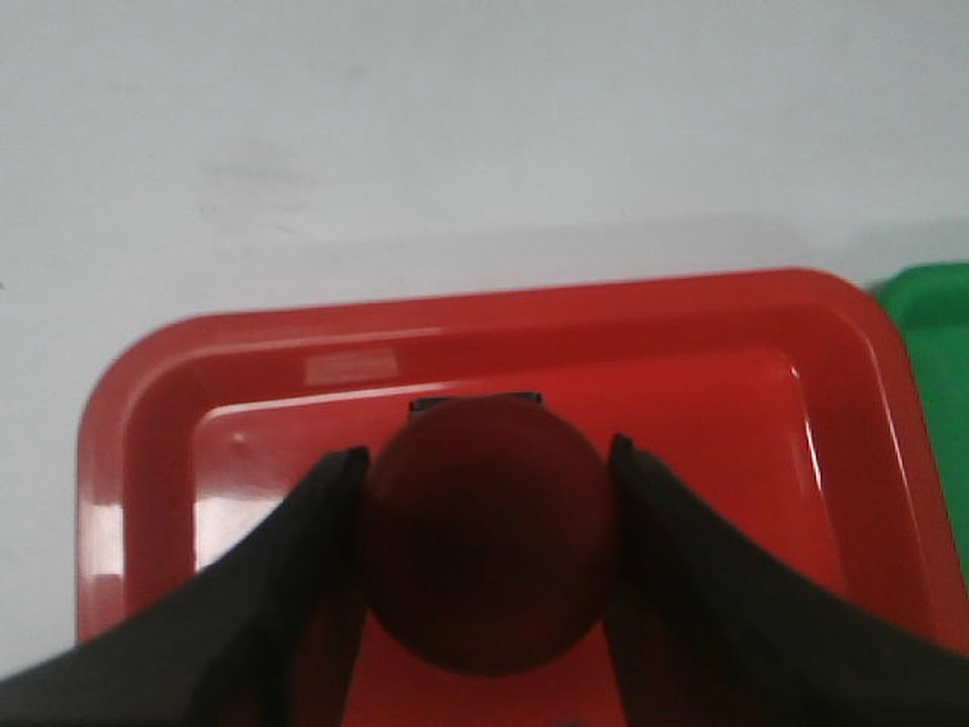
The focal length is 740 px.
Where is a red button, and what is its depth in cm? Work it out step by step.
Location: (492, 553)
Edge pixels: (479, 397), (497, 676)
Size in the image = sqrt((497 - 479)**2 + (676 - 397)**2) = 280 px
True size ~ 3.7 cm
Depth = focal length * true size / size in the image = 740 * 3.7 / 280 = 9.8 cm
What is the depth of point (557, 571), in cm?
10.0
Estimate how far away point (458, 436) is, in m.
0.104
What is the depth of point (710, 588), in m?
0.077
